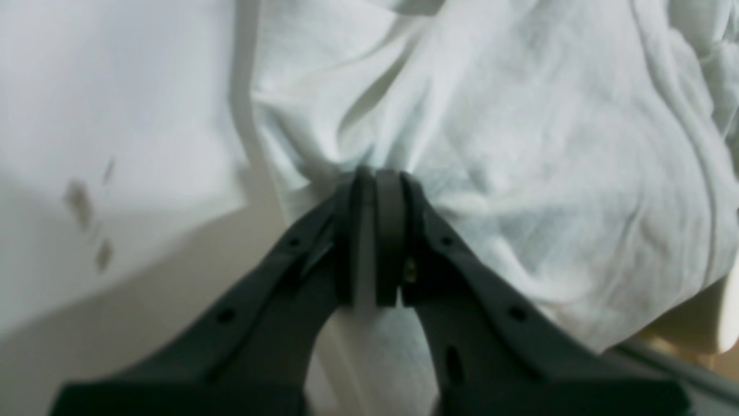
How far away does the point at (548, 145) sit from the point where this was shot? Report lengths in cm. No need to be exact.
Roughly 15cm.
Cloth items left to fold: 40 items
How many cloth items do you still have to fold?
40 items
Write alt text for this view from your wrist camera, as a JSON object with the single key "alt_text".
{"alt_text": "Close-up of dark gripper fingers at a wrinkled pale cloth on a whitish surface"}
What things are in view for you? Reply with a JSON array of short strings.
["pale wrinkled cloth", "dark gripper fingers", "whitish surface", "blurry tan area"]
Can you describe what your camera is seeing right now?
My two dark gripper fingers are at a piece of crumpled, pale fabric that lies on a smooth whitish surface, with a blurry tan area at the lower right.
